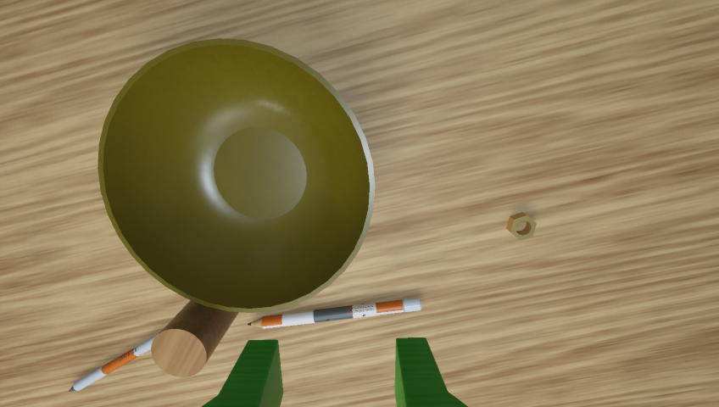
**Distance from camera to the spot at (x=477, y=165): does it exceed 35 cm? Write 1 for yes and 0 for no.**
0

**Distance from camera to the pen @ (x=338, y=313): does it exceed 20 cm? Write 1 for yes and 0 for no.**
1

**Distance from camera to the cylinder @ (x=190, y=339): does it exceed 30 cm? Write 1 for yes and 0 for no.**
0

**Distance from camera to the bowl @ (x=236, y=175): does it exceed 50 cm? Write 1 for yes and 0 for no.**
0

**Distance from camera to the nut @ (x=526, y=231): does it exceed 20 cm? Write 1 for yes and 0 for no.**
1

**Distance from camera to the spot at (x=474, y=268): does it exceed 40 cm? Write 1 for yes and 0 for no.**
0

